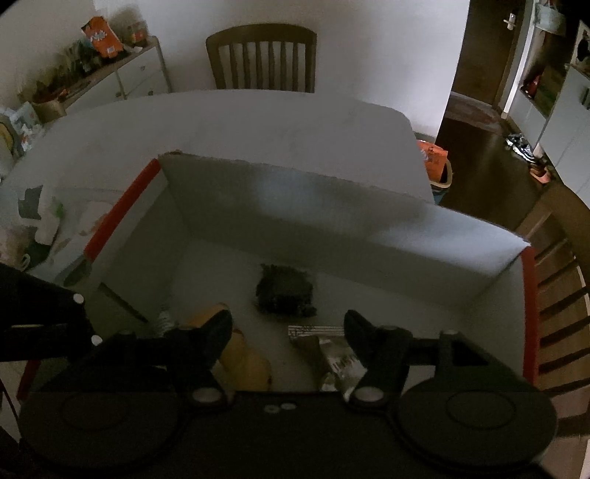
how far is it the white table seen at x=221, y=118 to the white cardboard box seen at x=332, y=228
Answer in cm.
33.3
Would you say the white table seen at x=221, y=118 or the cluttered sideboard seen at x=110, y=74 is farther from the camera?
cluttered sideboard
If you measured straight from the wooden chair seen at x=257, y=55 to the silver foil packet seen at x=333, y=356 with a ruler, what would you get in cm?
116.6
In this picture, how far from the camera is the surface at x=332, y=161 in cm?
33.1
